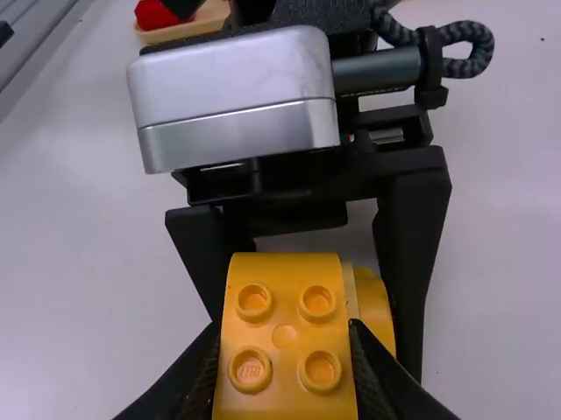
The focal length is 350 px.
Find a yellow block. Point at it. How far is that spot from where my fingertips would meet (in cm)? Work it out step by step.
Where the fingertips would meet: at (284, 339), depth ≈ 9.5 cm
Yellow block: at (285, 367), depth ≈ 8.1 cm
Ahead = object depth − fingertip depth = 8.1 − 9.5 = -1.4 cm
Right of the fingertips ≈ 0.0 cm
Down from the fingertips ≈ 0.2 cm
Straight-line distance = √(ahead² + right² + down²) = √((-1.4)² + 0.0² + 0.2²) = 1.4 cm
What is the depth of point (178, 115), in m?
0.075
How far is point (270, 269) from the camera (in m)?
0.096
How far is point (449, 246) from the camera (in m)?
0.175
